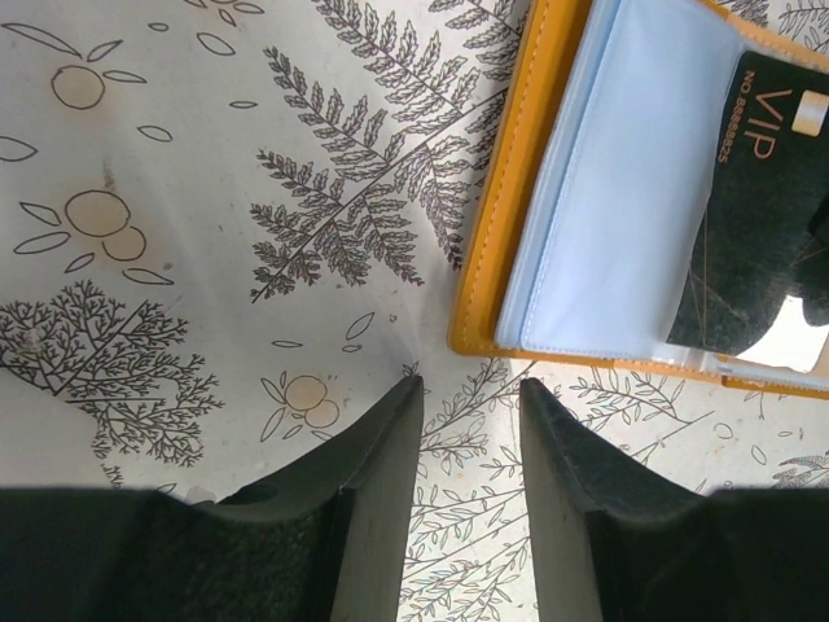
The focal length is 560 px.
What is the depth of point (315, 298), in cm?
13.5
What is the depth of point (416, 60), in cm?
12.7
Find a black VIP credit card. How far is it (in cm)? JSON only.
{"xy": [814, 126], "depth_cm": 15.8}
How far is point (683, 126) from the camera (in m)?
0.146
